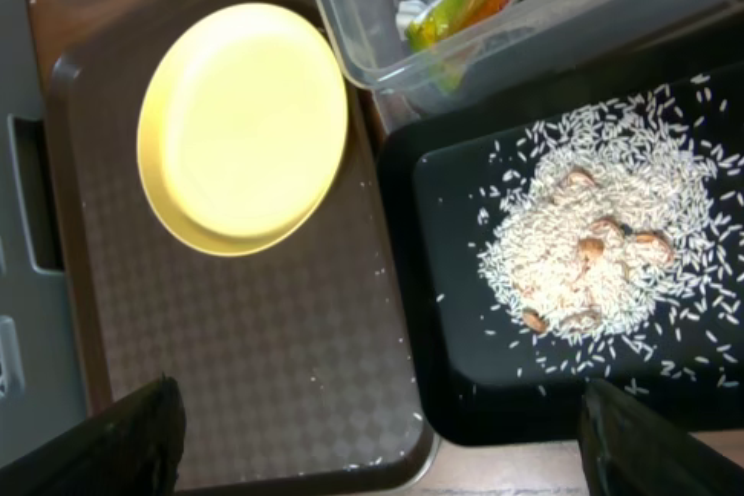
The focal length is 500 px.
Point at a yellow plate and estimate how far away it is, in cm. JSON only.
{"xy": [245, 114], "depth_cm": 37.7}
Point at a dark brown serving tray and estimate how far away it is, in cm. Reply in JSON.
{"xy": [273, 328], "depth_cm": 36.4}
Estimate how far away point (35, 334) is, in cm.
40.5
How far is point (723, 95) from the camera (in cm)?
26.4
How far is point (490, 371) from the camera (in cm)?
30.5
